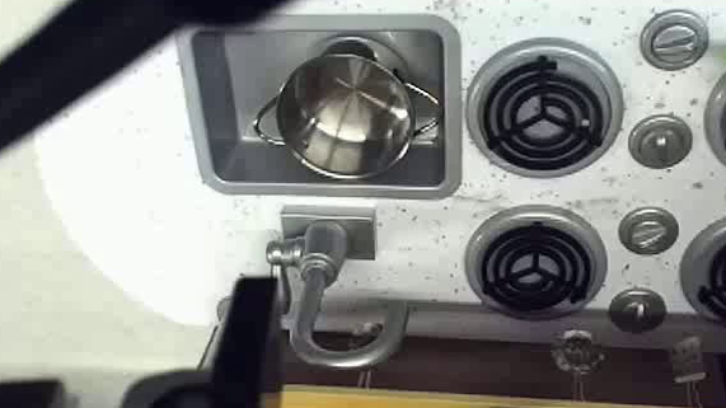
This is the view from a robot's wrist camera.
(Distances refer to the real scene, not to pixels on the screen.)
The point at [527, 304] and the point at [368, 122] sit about 0.245 m from each other.
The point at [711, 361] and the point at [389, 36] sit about 0.448 m from each other.
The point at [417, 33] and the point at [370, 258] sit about 0.241 m from each other.
